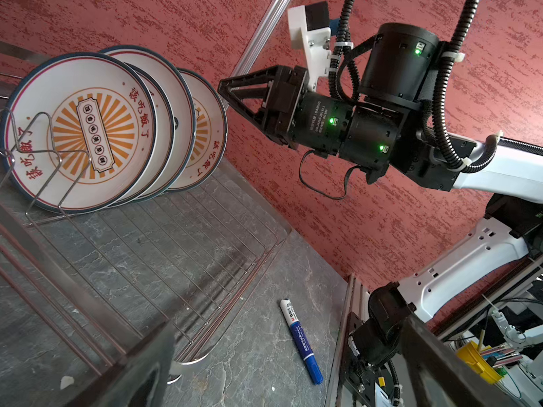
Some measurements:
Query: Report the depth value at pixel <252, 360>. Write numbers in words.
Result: thirty-one centimetres
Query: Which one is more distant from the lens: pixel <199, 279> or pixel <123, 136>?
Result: pixel <199, 279>
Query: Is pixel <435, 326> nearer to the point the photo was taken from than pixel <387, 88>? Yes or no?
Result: no
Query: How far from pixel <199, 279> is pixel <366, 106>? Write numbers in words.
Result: thirty-two centimetres
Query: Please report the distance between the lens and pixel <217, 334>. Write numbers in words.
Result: thirty-one centimetres
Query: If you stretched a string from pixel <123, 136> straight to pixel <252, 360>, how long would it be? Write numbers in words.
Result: thirty-two centimetres
